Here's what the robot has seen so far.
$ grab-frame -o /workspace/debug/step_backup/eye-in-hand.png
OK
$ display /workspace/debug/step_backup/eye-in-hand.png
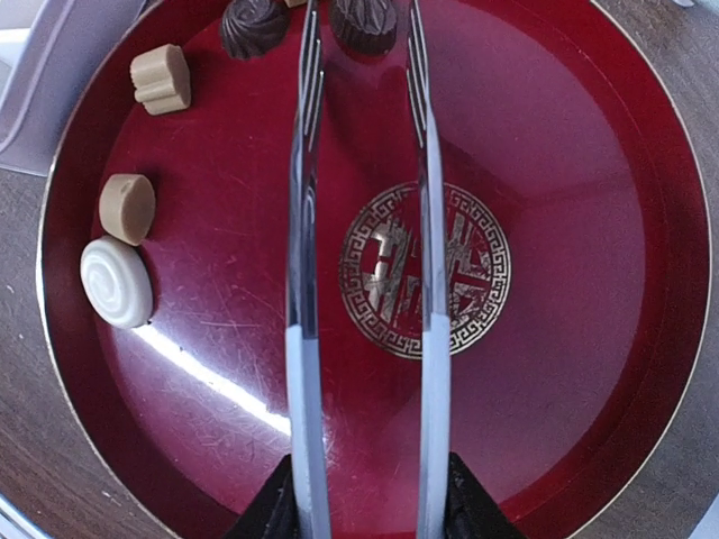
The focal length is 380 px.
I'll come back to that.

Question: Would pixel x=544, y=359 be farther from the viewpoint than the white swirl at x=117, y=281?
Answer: Yes.

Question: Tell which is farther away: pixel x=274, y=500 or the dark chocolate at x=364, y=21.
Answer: The dark chocolate at x=364, y=21.

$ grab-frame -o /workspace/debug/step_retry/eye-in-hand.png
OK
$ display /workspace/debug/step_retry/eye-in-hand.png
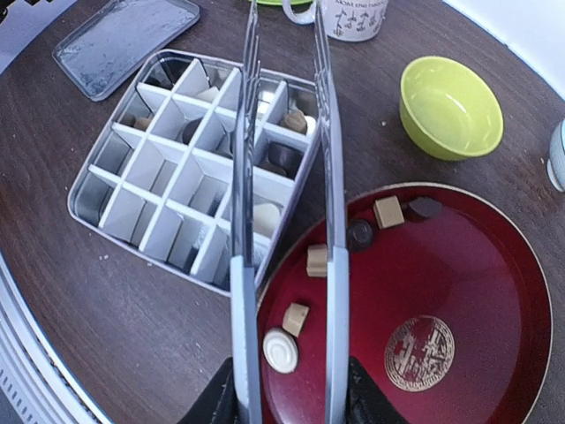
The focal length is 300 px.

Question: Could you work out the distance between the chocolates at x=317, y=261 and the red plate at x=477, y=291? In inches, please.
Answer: 6.4 in.

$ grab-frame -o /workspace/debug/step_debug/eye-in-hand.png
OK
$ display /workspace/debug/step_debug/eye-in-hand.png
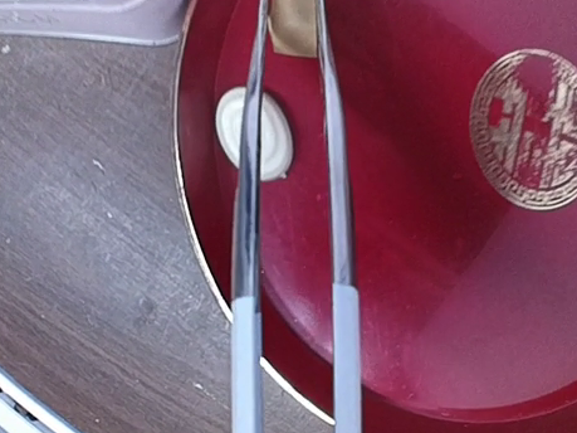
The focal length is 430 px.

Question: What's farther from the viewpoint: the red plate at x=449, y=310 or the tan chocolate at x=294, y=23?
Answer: The red plate.

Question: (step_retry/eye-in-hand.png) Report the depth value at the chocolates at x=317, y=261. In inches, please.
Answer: 9.0 in.

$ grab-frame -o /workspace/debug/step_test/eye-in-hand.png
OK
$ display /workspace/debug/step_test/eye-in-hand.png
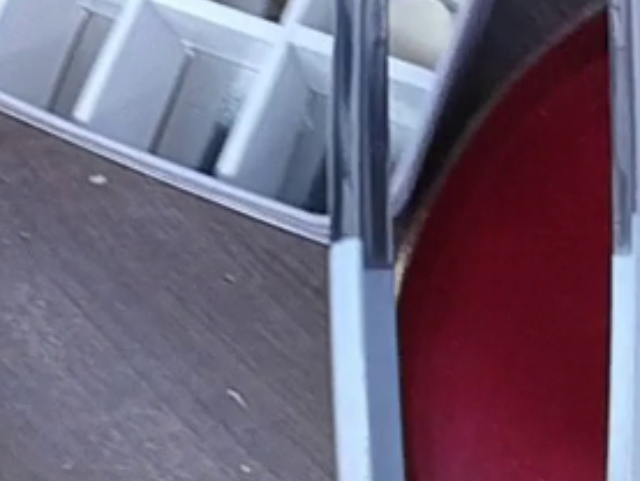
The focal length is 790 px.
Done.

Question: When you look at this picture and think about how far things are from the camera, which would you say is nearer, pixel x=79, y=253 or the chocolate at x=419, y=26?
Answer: The chocolate at x=419, y=26.

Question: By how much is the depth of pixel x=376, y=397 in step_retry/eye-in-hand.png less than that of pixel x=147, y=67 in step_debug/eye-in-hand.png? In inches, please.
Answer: 4.2 in.

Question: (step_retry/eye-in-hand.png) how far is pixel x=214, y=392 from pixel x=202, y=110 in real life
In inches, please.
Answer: 9.0 in.

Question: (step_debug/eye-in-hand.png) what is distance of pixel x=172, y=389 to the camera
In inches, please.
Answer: 7.4 in.

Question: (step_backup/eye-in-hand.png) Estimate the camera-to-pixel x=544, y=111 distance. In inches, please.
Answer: 5.8 in.

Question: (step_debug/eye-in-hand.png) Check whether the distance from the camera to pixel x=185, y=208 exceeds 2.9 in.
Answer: Yes.

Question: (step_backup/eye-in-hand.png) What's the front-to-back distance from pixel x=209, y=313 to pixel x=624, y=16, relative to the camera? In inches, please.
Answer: 0.8 in.

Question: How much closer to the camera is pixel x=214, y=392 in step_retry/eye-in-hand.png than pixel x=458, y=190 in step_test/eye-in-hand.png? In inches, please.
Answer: 6.1 in.

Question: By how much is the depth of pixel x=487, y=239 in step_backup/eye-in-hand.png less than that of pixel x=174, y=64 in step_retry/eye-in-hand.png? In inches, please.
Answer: 4.7 in.

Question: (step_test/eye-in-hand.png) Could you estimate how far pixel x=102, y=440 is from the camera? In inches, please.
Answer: 10.1 in.

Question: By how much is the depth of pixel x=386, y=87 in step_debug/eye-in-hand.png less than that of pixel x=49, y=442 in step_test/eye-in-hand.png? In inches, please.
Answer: 3.8 in.

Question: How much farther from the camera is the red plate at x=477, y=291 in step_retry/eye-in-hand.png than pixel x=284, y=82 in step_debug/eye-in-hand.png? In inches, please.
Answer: 3.0 in.

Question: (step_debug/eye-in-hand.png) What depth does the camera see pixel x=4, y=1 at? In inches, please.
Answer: 4.7 in.

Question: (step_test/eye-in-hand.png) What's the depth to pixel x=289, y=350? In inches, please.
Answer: 9.8 in.

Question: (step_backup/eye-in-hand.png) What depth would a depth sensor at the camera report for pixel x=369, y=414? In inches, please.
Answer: 5.7 in.

